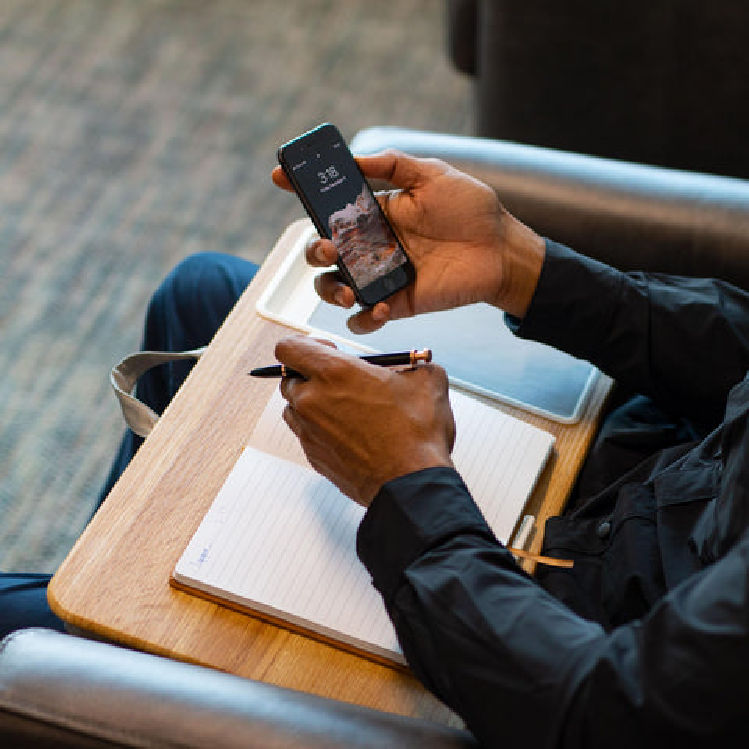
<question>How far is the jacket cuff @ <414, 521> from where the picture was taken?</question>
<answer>roughly 90.2 cm</answer>
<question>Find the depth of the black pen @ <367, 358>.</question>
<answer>roughly 98.5 cm</answer>
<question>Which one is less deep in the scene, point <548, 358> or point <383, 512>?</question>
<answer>point <383, 512></answer>
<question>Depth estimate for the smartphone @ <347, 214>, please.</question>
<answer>roughly 104.7 cm</answer>
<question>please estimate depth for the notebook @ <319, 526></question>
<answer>roughly 96.1 cm</answer>
